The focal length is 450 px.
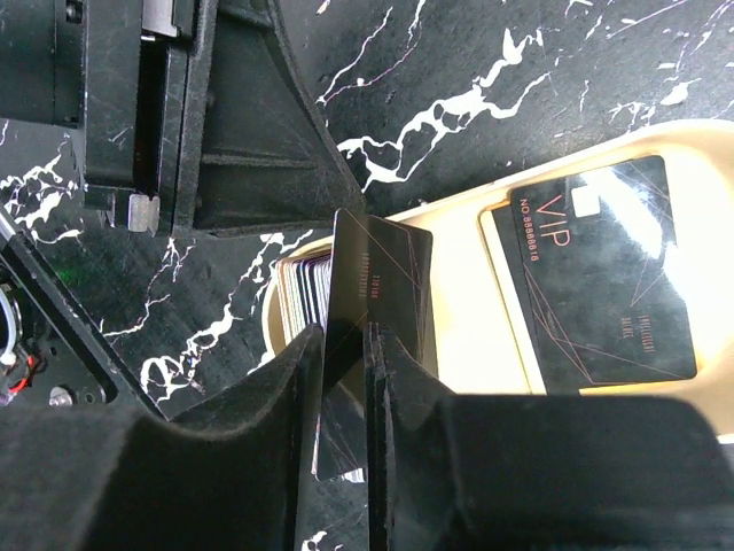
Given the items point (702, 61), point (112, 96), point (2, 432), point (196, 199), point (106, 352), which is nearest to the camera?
point (2, 432)

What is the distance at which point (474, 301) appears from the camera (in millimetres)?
195

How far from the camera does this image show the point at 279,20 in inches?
4.84

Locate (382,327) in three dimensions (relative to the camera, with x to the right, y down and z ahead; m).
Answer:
(0.004, 0.015, 0.139)

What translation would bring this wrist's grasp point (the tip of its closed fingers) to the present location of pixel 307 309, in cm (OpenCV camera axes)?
(-1.3, -0.6, 1.3)

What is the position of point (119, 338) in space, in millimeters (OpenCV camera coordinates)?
(-155, 36, 280)

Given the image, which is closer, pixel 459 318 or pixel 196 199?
pixel 196 199

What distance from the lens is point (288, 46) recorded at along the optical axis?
129 millimetres

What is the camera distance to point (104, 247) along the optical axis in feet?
0.882

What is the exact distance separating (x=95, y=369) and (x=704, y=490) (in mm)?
331

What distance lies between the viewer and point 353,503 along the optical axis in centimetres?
24.5

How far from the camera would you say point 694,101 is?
161 millimetres

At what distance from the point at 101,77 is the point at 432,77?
5.23 inches

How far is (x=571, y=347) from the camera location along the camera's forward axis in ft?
0.595

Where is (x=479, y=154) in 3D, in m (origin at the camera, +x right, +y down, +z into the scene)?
(0.047, -0.053, 0.189)

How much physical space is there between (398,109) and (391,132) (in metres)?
0.010

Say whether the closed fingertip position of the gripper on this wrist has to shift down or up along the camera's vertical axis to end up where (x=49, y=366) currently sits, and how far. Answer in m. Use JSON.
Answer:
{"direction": "down", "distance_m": 0.042}

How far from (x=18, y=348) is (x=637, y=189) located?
1.196ft

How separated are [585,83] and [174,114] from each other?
0.148 m

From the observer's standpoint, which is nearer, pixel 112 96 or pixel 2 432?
pixel 2 432

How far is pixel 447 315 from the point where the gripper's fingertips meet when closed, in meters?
0.067

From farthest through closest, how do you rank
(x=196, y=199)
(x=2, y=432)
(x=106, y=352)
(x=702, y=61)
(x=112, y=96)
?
1. (x=106, y=352)
2. (x=702, y=61)
3. (x=196, y=199)
4. (x=112, y=96)
5. (x=2, y=432)

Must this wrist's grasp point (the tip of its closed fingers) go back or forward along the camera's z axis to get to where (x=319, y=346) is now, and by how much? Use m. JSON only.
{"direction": "back", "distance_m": 0.025}

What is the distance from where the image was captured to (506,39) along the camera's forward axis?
17.7 centimetres

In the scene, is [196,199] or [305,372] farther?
[196,199]

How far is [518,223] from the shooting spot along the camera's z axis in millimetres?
179

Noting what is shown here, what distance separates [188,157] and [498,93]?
127mm
